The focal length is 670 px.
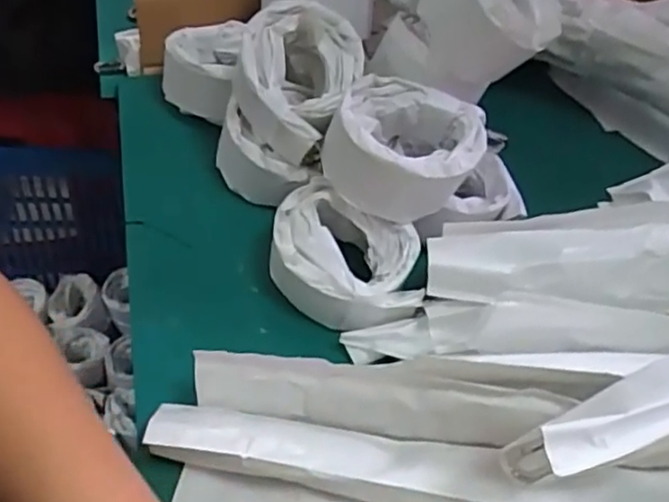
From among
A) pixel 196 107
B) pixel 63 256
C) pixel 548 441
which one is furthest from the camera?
pixel 63 256

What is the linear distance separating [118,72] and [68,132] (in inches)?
19.91

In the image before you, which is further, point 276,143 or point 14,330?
point 276,143

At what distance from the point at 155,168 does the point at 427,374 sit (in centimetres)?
29.6

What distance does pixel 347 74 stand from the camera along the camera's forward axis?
1.592ft

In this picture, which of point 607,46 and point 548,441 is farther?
point 607,46

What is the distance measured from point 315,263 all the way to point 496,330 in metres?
0.117

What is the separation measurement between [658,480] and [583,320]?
9.3 centimetres

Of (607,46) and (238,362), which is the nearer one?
(238,362)

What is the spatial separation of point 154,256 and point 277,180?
0.345 ft

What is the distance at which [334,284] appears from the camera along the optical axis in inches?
16.64

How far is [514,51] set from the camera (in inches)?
17.88

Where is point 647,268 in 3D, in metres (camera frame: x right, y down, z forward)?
(0.174, 0.008, 0.387)

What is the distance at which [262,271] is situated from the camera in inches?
18.58

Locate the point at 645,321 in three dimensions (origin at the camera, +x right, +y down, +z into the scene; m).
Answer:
(0.166, 0.037, 0.376)

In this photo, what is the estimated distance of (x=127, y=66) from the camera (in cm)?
60.6

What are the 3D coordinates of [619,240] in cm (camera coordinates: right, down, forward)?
(16.4, -0.7, 39.9)

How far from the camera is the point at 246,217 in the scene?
1.660 feet

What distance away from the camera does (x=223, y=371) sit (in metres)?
0.378

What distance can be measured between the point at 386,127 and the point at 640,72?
26.2cm

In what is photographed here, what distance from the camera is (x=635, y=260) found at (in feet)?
1.273

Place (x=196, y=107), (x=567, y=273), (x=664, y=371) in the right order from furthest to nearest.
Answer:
(x=196, y=107), (x=567, y=273), (x=664, y=371)

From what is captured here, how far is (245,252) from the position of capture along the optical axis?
481 millimetres
